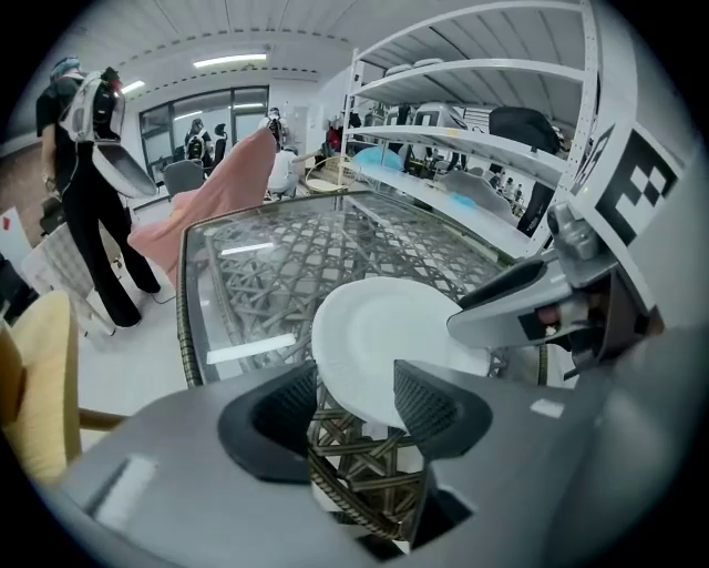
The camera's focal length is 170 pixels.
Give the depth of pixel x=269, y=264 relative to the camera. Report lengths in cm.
23.4 cm
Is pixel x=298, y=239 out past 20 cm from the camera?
yes
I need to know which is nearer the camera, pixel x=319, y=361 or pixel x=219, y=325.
pixel x=319, y=361
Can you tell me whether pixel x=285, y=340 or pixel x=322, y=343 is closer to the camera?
pixel x=322, y=343
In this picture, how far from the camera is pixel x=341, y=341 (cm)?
11.4 cm
